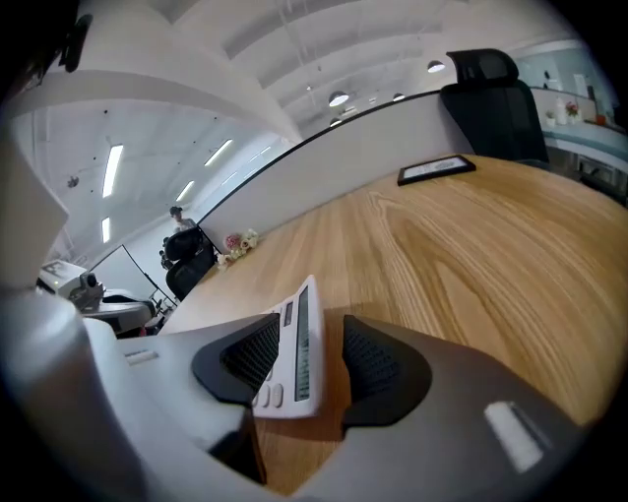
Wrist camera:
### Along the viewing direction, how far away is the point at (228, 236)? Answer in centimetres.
The camera is 54.4 centimetres from the point at (228, 236).

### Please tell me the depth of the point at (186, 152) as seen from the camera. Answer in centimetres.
Estimated at 322.3 centimetres.

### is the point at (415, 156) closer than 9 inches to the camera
nope

